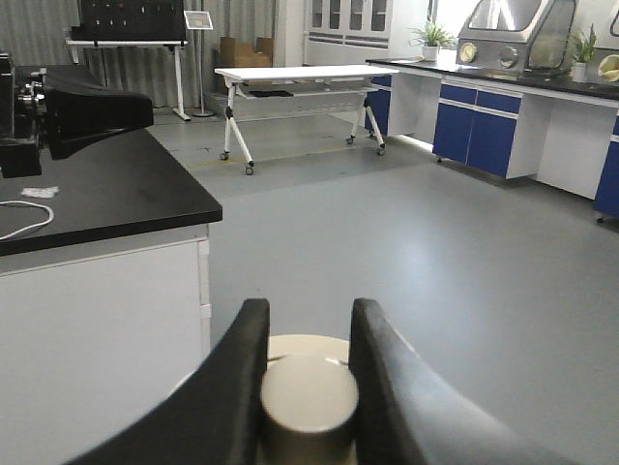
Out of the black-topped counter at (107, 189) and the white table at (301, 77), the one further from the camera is the white table.
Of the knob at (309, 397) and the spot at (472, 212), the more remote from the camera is the spot at (472, 212).
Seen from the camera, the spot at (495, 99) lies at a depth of 3.42 m.
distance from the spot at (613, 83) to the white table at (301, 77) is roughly 2.05 m
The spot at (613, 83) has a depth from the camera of 2.84 m.
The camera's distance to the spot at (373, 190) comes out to 3.40 m.
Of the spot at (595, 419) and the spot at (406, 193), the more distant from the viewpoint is the spot at (406, 193).
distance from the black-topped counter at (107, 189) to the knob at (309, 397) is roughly 1.02 m
